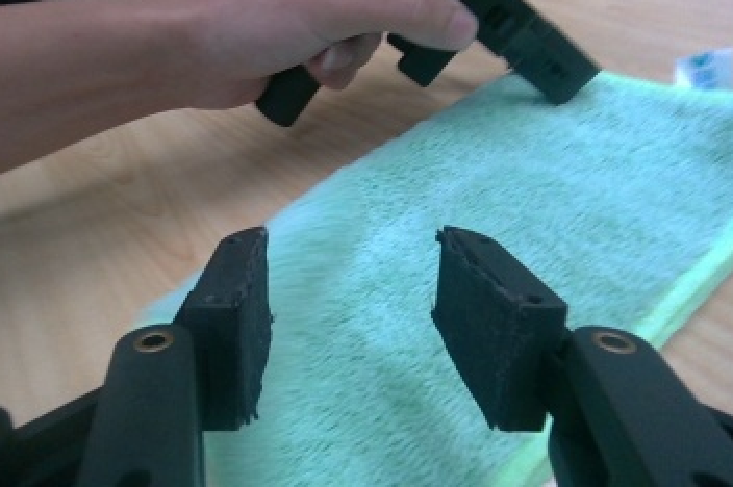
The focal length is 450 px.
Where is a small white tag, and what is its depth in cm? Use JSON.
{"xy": [704, 69], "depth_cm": 18.8}
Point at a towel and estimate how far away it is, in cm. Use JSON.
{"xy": [607, 182], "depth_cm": 18.0}
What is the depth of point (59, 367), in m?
0.18
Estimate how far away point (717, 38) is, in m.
0.23
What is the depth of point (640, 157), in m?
0.18
